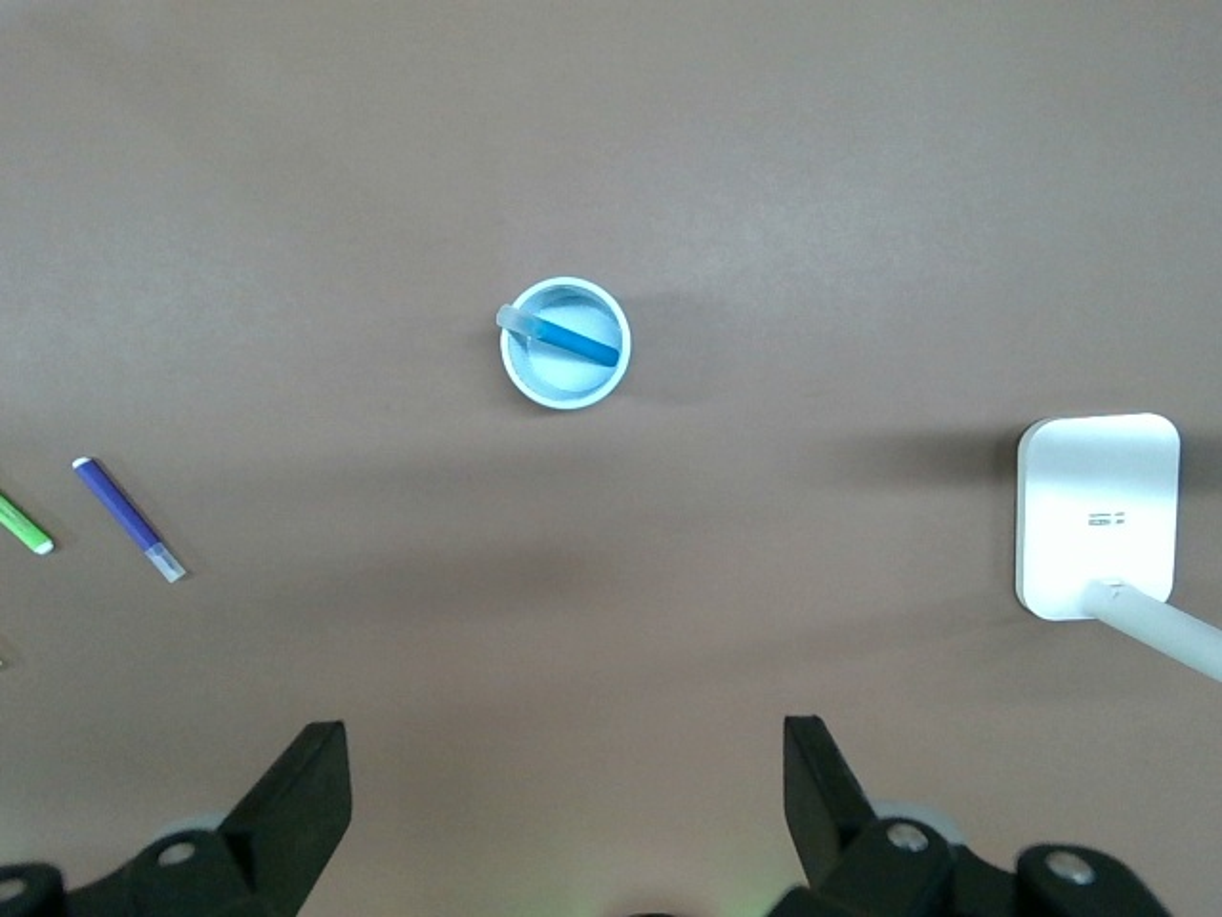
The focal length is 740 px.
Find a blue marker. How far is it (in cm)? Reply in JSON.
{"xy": [86, 467], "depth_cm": 63.4}
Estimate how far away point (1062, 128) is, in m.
0.558
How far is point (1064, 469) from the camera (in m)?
0.587
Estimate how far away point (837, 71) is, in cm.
55.9
